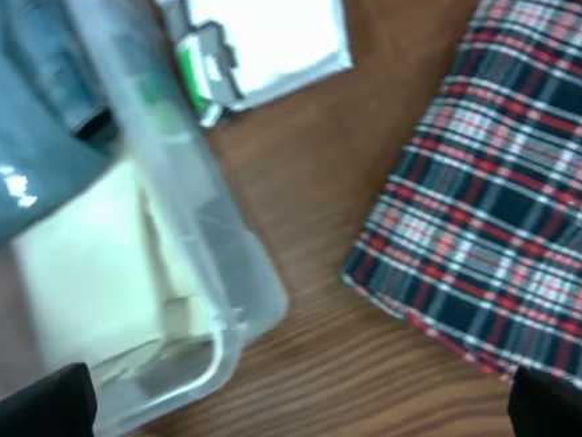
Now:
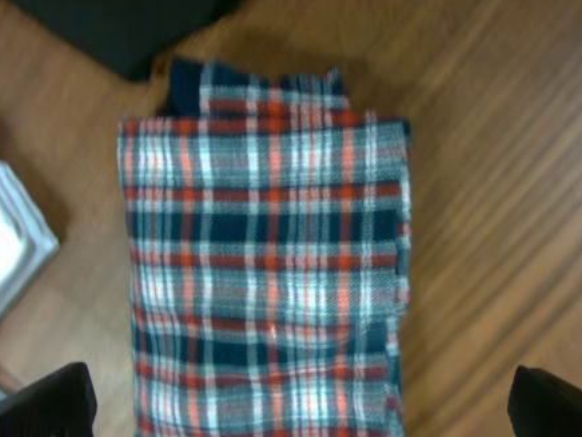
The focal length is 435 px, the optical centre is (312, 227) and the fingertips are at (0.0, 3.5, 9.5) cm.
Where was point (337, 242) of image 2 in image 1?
out of view
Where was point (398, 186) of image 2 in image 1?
out of view
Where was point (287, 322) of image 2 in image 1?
out of view
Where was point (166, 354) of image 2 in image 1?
[439, 187]
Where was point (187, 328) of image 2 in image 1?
[479, 168]
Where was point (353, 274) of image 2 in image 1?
out of view
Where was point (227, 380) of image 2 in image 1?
[492, 230]
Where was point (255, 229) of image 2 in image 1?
out of view
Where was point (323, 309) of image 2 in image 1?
out of view
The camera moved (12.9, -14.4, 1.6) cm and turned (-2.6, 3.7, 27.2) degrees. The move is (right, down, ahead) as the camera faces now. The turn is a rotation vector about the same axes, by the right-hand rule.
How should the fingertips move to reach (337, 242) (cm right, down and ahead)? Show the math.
Same point in image 1: out of view, so can't triangulate
Depth by eye ≈ 22.7 cm
Right of the camera = (x − centre x) × depth / focal length = (337 − 312) × 22.7 / 435 = 1.3 cm
Down from the camera = (y − centre y) × depth / focal length = (242 − 227) × 22.7 / 435 = 0.8 cm
Offset = (right, down, depth) − fingertips = (1.3, 0.8, 22.7) − (0.0, 3.5, 9.5) = (1.3, -2.7, 13.2) cm
Between the fingers? no
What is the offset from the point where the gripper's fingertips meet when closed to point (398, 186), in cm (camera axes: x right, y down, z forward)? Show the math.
Same point in image 1: out of view, so can't triangulate
Depth by eye ≈ 22.2 cm
Right of the camera = (x − centre x) × depth / focal length = (398 − 312) × 22.2 / 435 = 4.4 cm
Down from the camera = (y − centre y) × depth / focal length = (186 − 227) × 22.2 / 435 = -2.1 cm
Offset = (right, down, depth) − fingertips = (4.4, -2.1, 22.2) − (0.0, 3.5, 9.5) = (4.4, -5.6, 12.7) cm
Between the fingers? no
